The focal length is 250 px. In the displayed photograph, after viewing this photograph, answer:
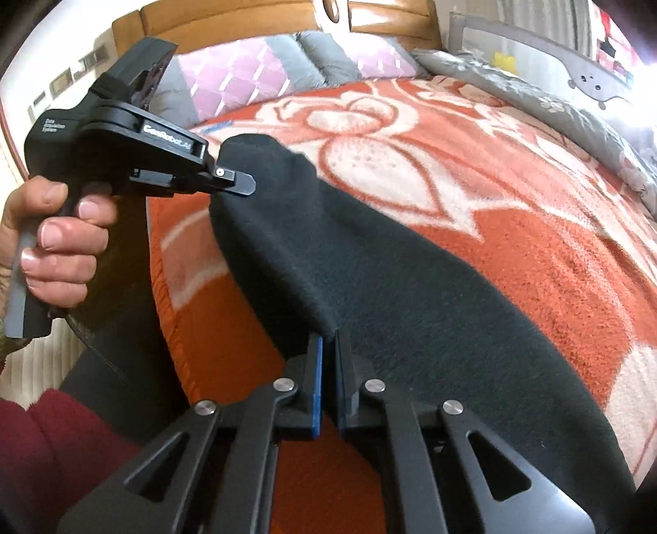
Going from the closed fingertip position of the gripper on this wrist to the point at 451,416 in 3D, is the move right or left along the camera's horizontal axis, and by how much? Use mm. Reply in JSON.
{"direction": "right", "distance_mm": 36}

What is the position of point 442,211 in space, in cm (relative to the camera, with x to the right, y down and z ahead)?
(13.8, -6.9, 26.8)

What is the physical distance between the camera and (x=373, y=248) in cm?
19.7

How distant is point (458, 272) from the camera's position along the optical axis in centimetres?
17.0

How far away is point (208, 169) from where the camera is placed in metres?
0.164

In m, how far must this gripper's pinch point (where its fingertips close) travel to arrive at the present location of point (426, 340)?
0.064

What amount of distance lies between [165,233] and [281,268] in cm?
22.4

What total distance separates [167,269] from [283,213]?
15.0cm

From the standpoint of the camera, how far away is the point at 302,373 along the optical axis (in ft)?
0.280

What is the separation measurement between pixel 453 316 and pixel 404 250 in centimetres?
6.6

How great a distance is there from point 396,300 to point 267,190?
0.149 m

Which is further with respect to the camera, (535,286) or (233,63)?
(233,63)

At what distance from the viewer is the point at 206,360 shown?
174 millimetres

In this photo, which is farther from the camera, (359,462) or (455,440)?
(359,462)

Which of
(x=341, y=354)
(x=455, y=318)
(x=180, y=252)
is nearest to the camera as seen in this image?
(x=341, y=354)

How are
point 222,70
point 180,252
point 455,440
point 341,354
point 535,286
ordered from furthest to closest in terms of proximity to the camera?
point 222,70 → point 180,252 → point 535,286 → point 341,354 → point 455,440

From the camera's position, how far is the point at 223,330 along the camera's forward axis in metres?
0.189

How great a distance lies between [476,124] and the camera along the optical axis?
1.490ft

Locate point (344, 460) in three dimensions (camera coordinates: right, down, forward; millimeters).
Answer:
(12, 119, 126)

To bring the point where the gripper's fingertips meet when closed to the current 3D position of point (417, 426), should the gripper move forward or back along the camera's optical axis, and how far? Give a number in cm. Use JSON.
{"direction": "back", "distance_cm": 7.3}

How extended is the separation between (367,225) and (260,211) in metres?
0.093

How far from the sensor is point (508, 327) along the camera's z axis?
138 mm

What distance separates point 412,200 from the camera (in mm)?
284

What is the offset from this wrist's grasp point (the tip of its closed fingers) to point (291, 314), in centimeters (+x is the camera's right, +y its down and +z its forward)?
(-2.2, -1.0, 2.1)

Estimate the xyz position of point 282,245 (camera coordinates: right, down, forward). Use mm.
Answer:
(-31, -18, 179)

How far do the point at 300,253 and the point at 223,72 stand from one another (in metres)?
0.787
